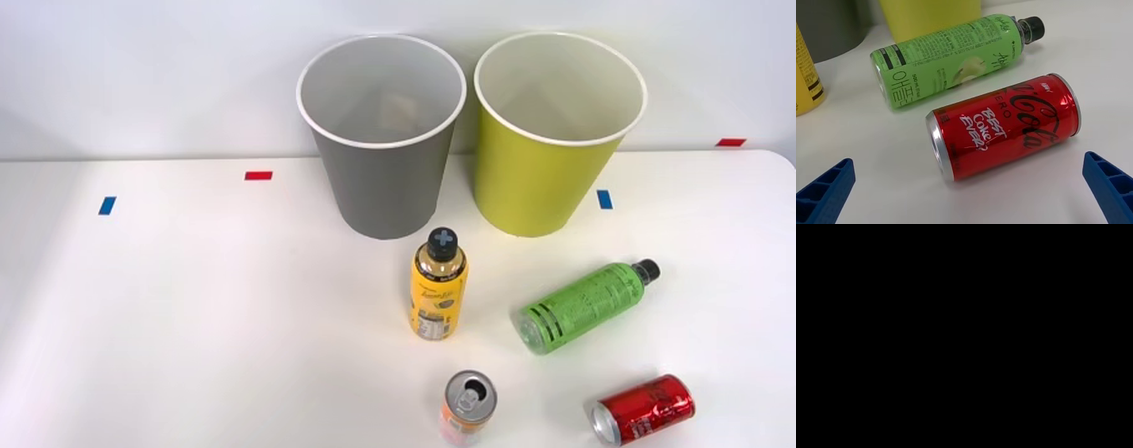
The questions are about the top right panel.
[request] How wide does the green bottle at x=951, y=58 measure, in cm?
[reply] The green bottle at x=951, y=58: about 6 cm.
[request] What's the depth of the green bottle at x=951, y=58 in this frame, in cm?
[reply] Roughly 32 cm from the viewpoint.
